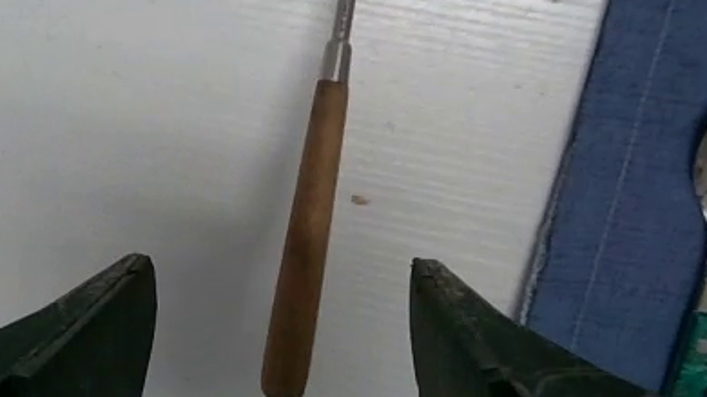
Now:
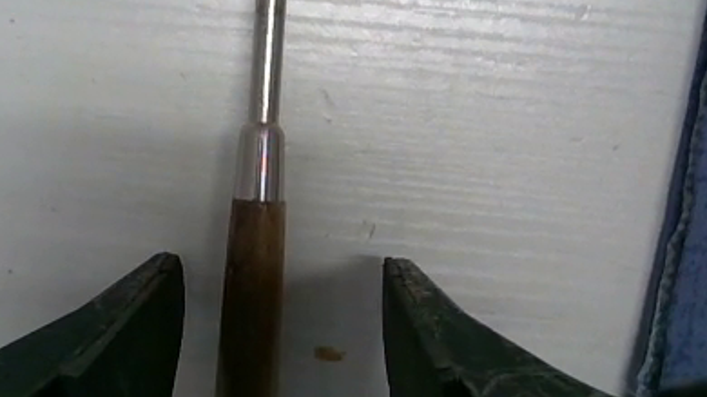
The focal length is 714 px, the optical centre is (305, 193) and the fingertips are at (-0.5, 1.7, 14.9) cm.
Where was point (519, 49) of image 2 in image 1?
[488, 30]
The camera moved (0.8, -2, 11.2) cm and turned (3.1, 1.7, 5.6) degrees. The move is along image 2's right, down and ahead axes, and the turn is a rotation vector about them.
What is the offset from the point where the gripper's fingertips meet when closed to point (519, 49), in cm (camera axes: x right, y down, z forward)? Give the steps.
Same point in image 1: (488, 30)
Lens distortion: small
Without the rotation = (488, 30) rotated by (-3.1, -1.7, -5.6) degrees = (449, 55)
Shift in x = 449 - 519 = -70 px
Pixels from centre = 449 - 305 = 144 px
Depth = (focal length * move right - pixels from centre * move ahead) / shift = (714 * 0.8 - 144 * 11.2) / (-70) = (571.2 - 1612.8) / (-70) = -1041.6 / (-70) = 14.9 cm
Right of the camera = (x - centre x) * depth / focal length = (519 - 305) * 14.9 / 714 = 4.5 cm
Down from the camera = (y - centre y) * depth / focal length = (49 - 193) * 14.9 / 714 = -3.0 cm
Offset = (right, down, depth) - fingertips = (4.5, -3.0, 14.9) - (-0.5, 1.7, 14.9) = (5.0, -4.7, 0.0) cm
Would the fingertips close on that exact spot? no
